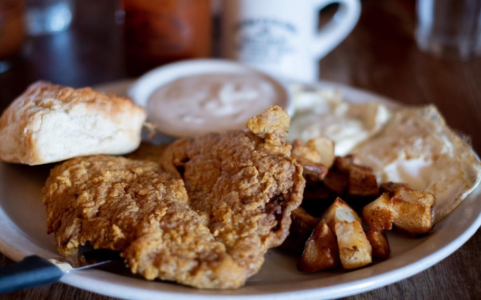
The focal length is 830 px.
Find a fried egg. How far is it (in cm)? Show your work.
Position in the image: (335, 119)
Edges: (295, 115), (384, 123)
Apparent size = √((384 - 295)² + (123 - 115)²) = 89 px
Actual size ≈ 6.2 cm
Depth = focal length × actual size / apparent size = 830 × 6.2 / 89 = 57.8 cm
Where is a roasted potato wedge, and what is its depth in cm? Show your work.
Position in the image: (348, 235)
Edges: (334, 200), (361, 266)
Apparent size = √((361 - 334)² + (266 - 200)²) = 71 px
Actual size ≈ 3.6 cm
Depth = focal length × actual size / apparent size = 830 × 3.6 / 71 = 42.1 cm
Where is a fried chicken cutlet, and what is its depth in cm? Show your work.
Position in the image: (178, 213)
Edges: (47, 222), (301, 190)
Apparent size = √((301 - 47)² + (222 - 190)²) = 256 px
Actual size ≈ 13.0 cm
Depth = focal length × actual size / apparent size = 830 × 13.0 / 256 = 42.1 cm
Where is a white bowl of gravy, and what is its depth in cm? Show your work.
Position in the image: (206, 95)
Edges: (130, 97), (289, 94)
Apparent size = √((289 - 130)² + (97 - 94)²) = 159 px
Actual size ≈ 11.3 cm
Depth = focal length × actual size / apparent size = 830 × 11.3 / 159 = 59.0 cm
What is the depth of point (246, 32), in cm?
66.5
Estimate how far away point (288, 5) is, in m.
0.649
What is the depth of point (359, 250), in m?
0.418
